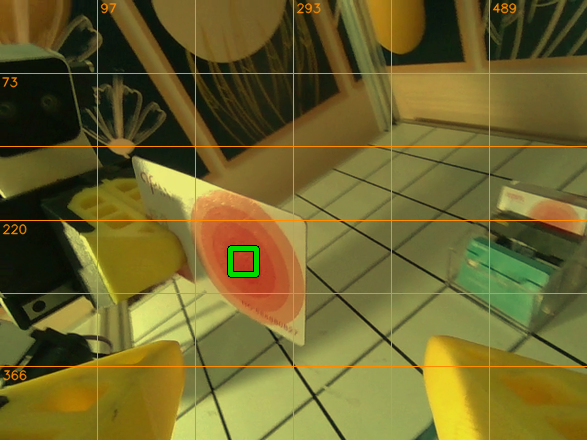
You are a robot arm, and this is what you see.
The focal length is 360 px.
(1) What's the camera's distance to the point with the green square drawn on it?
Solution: 0.13 metres
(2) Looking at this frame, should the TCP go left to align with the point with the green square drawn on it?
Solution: Yes
